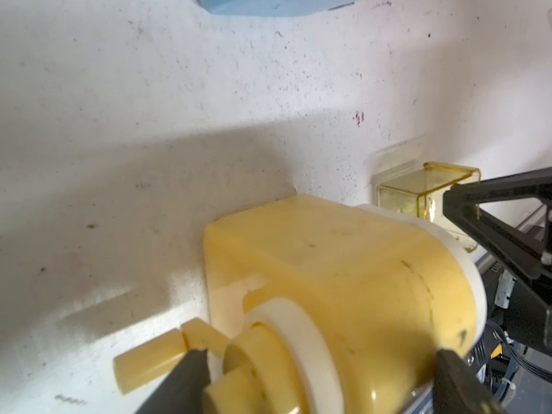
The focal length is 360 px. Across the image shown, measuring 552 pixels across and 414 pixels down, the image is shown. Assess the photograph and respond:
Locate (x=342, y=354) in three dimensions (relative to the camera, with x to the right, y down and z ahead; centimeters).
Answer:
(1.6, 3.1, 8.4)

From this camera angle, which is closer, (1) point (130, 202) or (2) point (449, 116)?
(1) point (130, 202)

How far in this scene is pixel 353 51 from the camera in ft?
0.554

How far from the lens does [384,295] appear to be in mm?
91

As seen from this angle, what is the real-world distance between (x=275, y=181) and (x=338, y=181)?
0.126 feet

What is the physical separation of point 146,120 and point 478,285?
0.383 ft

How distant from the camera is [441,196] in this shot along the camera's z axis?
213mm

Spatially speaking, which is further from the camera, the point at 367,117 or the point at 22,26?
the point at 367,117

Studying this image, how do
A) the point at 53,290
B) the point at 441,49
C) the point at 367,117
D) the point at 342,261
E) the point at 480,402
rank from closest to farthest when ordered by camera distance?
the point at 480,402
the point at 342,261
the point at 53,290
the point at 367,117
the point at 441,49

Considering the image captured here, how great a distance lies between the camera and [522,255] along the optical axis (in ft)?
0.616

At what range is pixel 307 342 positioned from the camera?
8.6cm

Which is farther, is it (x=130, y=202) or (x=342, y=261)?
(x=130, y=202)

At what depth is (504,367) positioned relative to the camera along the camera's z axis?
0.344 m

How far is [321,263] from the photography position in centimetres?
10.0

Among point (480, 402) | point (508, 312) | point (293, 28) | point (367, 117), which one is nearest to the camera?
point (480, 402)

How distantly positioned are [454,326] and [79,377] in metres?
0.118

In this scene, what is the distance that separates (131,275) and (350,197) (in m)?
0.107

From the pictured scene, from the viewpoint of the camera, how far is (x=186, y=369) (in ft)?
0.306

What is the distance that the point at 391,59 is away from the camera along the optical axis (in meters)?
0.186

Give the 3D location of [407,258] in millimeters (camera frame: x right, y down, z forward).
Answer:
(38, 13, 100)

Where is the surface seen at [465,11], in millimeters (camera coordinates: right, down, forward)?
(129, -125, 219)

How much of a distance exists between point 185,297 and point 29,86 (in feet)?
0.269
